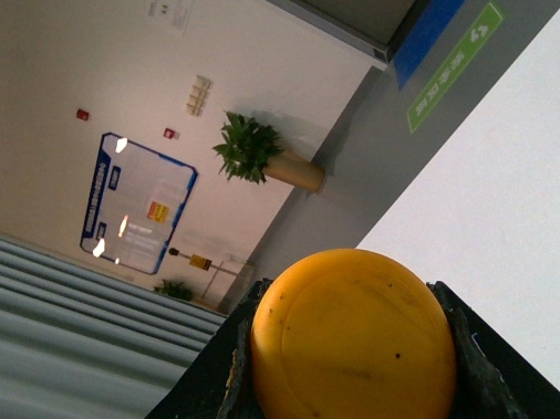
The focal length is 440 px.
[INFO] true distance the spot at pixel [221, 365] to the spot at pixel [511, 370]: 4.7 cm.
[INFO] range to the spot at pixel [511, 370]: 6.9 cm.
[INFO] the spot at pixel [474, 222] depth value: 45.1 cm.
